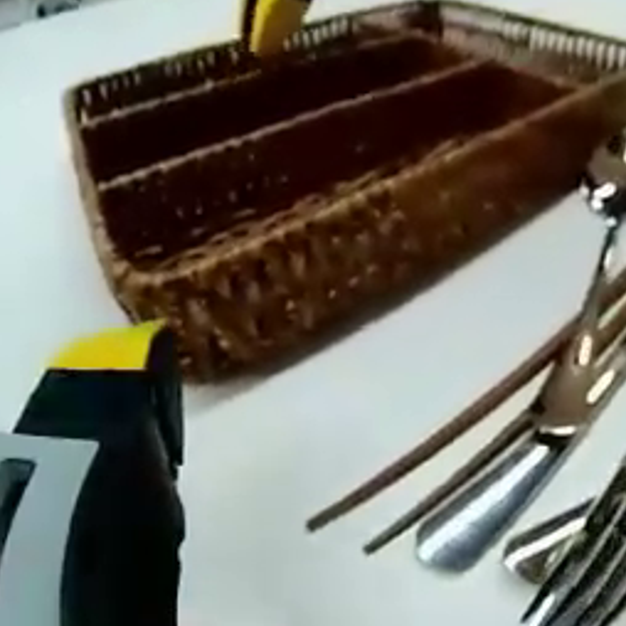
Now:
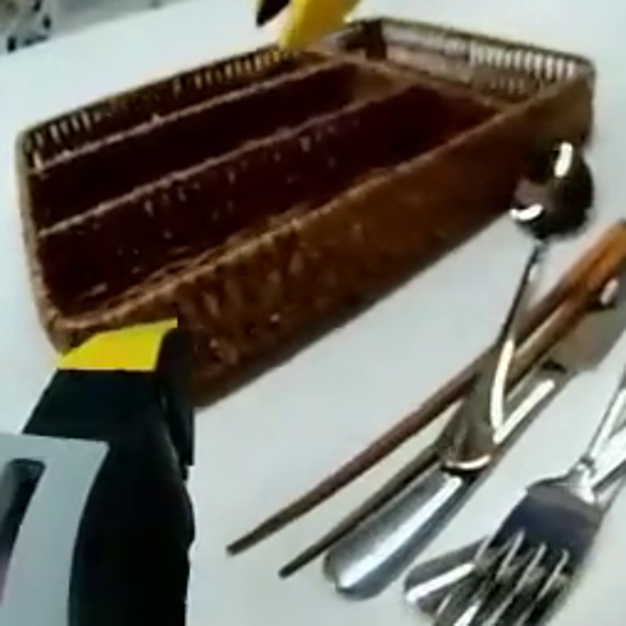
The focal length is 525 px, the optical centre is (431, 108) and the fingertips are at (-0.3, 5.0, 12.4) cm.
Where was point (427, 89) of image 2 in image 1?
[499, 67]
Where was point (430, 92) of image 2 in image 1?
[501, 69]
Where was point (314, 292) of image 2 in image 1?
[396, 256]
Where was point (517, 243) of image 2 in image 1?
[592, 219]
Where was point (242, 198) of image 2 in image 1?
[309, 164]
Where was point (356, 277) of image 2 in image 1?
[440, 243]
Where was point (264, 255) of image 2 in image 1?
[355, 214]
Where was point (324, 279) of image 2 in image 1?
[406, 244]
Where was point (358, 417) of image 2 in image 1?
[448, 383]
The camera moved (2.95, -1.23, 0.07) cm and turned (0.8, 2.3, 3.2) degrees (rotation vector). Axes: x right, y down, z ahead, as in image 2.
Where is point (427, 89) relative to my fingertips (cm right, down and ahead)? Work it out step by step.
Same point in image 1: (499, 67)
Lens distortion: small
Corrected for the turn = (499, 67) rotated by (-0.8, -2.3, -3.2) degrees = (475, 71)
Shift in x = 475 − 427 = 48 px
Pixels from centre = 475 − 431 = 44 px
Depth = (focal length × move right − pixels from centre × move ahead) ÷ shift = (525 × 2.95 − 44 × 0.07) ÷ 48 = (1548.75 − 3.08) ÷ 48 = 1545.67 ÷ 48 = 32.2 cm
Right of the camera = (x − centre x) × depth ÷ focal length = (427 − 431) × 32.2 ÷ 525 = -0.2 cm
Down from the camera = (y − centre y) × depth ÷ focal length = (89 − 108) × 32.2 ÷ 525 = -1.2 cm
From the fingertips = (right, down, depth) − fingertips = (-0.2, -1.2, 32.2) − (-0.3, 5.0, 12.4) = (0.1, -6.2, 19.8) cm
Would closing now pinch that exact spot? no
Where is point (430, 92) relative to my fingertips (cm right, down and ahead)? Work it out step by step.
Same point in image 1: (501, 69)
Lens distortion: small
Corrected for the turn = (501, 69) rotated by (-0.8, -2.3, -3.2) degrees = (478, 73)
Shift in x = 478 − 430 = 48 px
Pixels from centre = 478 − 431 = 47 px
Depth = (focal length × move right − pixels from centre × move ahead) ÷ shift = (525 × 2.95 − 47 × 0.07) ÷ 48 = (1548.75 − 3.29) ÷ 48 = 1545.46 ÷ 48 = 32.2 cm
Right of the camera = (x − centre x) × depth ÷ focal length = (430 − 431) × 32.2 ÷ 525 = -0.1 cm
Down from the camera = (y − centre y) × depth ÷ focal length = (92 − 108) × 32.2 ÷ 525 = -1.0 cm
From the fingertips = (right, down, depth) − fingertips = (-0.1, -1.0, 32.2) − (-0.3, 5.0, 12.4) = (0.2, -6.0, 19.8) cm
Would closing now pinch that exact spot? no
